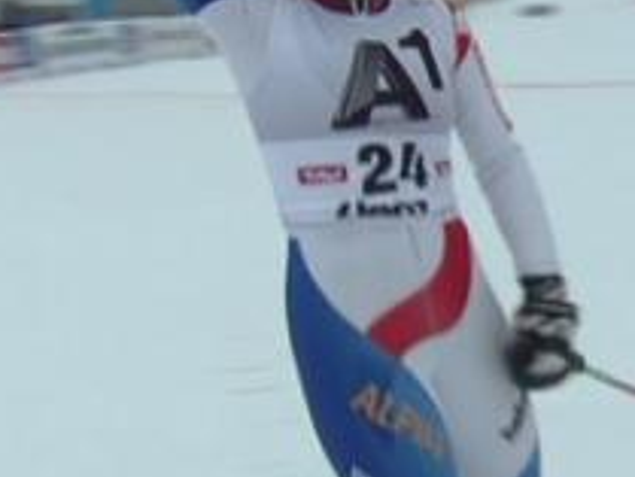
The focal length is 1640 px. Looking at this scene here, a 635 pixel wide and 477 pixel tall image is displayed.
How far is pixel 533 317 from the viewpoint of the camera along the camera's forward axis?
9.74ft

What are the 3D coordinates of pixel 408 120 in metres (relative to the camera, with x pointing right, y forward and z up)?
(0.16, 2.93, 0.21)

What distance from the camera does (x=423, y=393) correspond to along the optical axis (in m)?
2.86

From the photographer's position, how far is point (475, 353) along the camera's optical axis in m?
2.94

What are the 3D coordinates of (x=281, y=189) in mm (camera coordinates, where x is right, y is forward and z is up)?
(-63, 2929, 86)

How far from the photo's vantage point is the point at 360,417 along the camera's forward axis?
2.83 m

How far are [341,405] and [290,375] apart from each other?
337 centimetres

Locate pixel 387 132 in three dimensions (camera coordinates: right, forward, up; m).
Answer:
(0.12, 2.91, 0.19)

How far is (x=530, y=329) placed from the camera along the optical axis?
2.96 m

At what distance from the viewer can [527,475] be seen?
3.01 m

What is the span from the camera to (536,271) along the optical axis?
3091mm

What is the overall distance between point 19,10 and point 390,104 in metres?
35.8

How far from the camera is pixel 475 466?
2946 mm

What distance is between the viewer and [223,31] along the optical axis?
2.92 m
